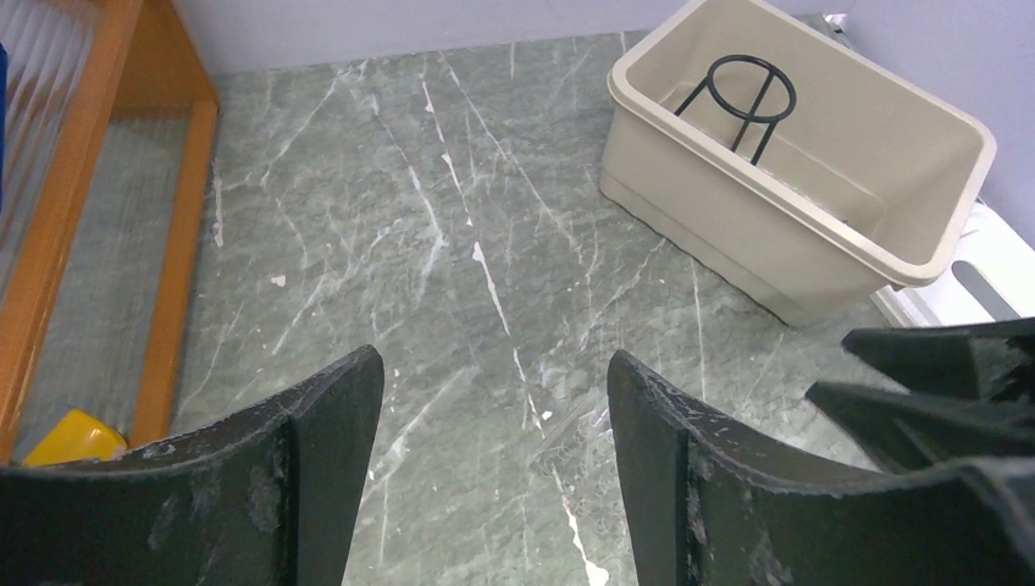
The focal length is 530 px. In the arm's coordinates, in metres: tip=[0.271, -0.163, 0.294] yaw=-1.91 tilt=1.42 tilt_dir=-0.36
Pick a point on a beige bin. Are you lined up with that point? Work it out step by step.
Beige bin: at (831, 222)
Spot straight below the gripper: (455, 508)
Error right in the picture ≈ 0.252 m
Error up in the picture ≈ 0.178 m
Picture right, in the arm's axes = (cos(yaw), sin(yaw)) = (cos(-1.91), sin(-1.91)) = (-0.333, -0.943)
Picture up, in the arm's axes = (-sin(yaw), cos(yaw)) = (0.943, -0.333)
Move = error right * picture right + error up * picture up = 0.252 * (-0.333, -0.943) + 0.178 * (0.943, -0.333) = (0.084, -0.297) m
New position = tip + move = (0.271, -0.163) + (0.084, -0.297) = (0.355, -0.460) m
Distance to move = sqrt(0.084^2 + (-0.297)^2) = 0.309 m
Lined up (within 0.02 m)? 0.309 >= 0.02, so no
